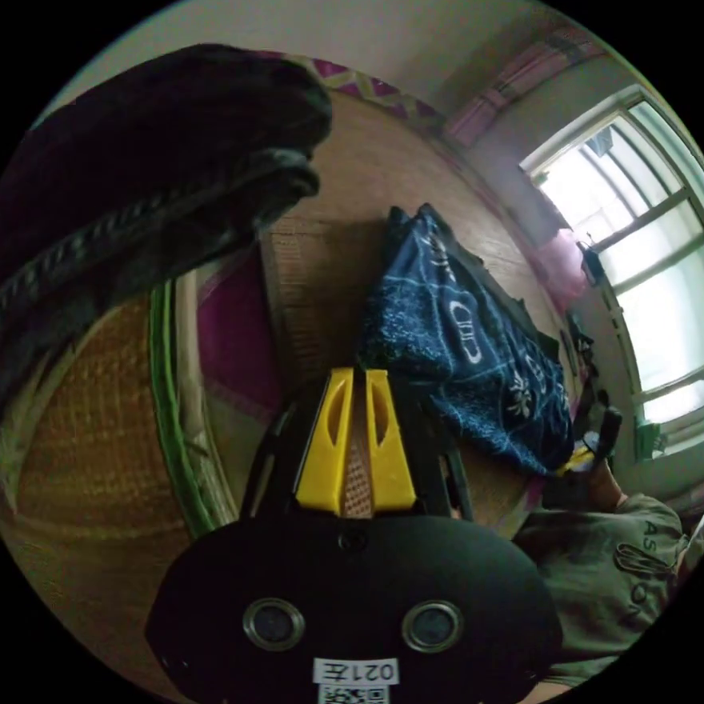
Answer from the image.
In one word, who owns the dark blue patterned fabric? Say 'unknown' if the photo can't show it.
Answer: Unknown
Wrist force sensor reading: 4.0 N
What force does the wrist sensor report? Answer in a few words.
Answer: 4.0 N
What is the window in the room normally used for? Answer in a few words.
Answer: Letting in light and air
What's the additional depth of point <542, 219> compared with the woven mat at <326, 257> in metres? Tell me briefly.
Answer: Roughly 0.908 m farther from the camera.
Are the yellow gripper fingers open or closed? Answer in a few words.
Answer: Slightly open
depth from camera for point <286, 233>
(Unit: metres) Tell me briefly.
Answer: 0.293 m or so.
